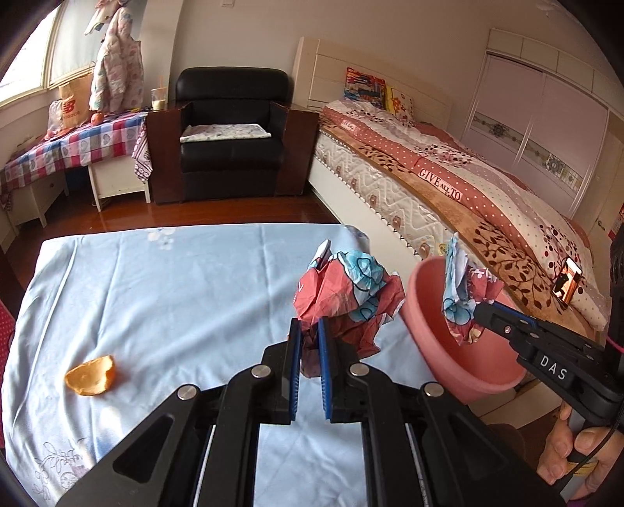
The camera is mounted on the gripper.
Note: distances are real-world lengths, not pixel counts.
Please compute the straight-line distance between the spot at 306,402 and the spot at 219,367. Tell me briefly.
Close to 8.4 centimetres.
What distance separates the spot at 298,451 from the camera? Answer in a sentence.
It's about 15.1 centimetres away.
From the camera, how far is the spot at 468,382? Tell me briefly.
Depth: 18.4 centimetres.
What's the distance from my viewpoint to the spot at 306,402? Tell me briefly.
Approximately 18.6 centimetres.
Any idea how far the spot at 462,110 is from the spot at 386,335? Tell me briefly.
Approximately 319.2 centimetres.
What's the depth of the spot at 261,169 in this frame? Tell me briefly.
122.5 centimetres, roughly.
